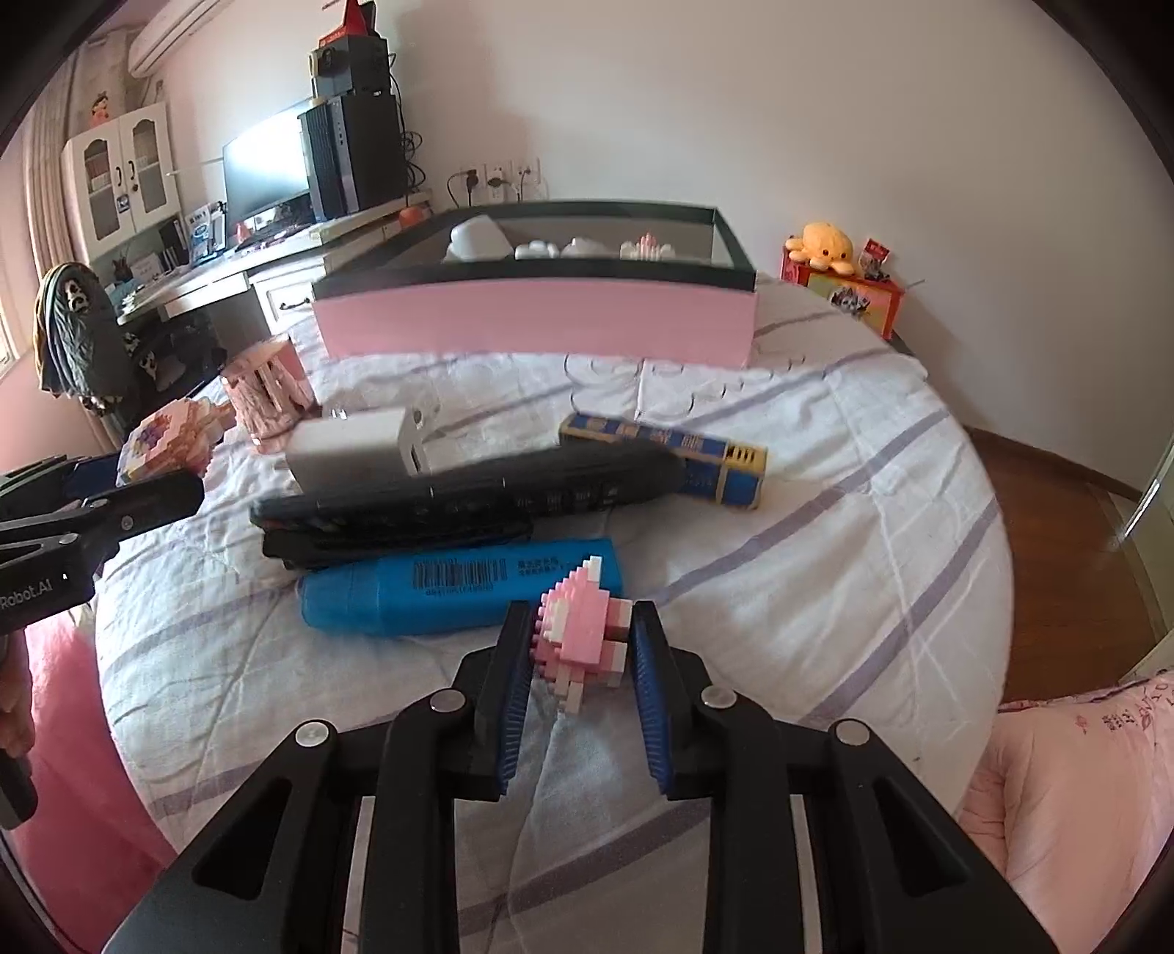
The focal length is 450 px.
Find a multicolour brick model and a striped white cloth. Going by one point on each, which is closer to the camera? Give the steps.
Multicolour brick model: at (580, 634), depth ≈ 10.1 cm
Striped white cloth: at (862, 594), depth ≈ 12.8 cm
Depths: 10.1 < 12.8
Answer: multicolour brick model
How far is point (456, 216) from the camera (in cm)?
39.6
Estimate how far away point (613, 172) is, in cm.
105.1
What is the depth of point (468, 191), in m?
1.14
